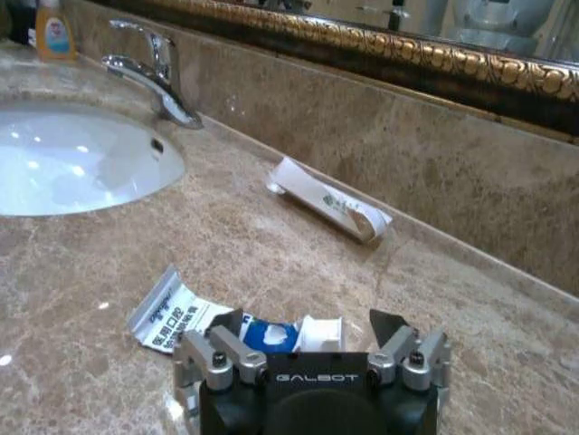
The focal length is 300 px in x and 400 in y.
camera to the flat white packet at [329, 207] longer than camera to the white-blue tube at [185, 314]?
yes

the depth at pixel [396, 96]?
around 41.6 cm

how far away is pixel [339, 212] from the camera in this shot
around 35.1 cm

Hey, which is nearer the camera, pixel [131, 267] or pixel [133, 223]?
pixel [131, 267]

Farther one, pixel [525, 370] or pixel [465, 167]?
pixel [465, 167]

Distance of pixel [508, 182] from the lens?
around 36.0 cm

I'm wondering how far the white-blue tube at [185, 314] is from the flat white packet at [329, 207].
around 19.3 cm

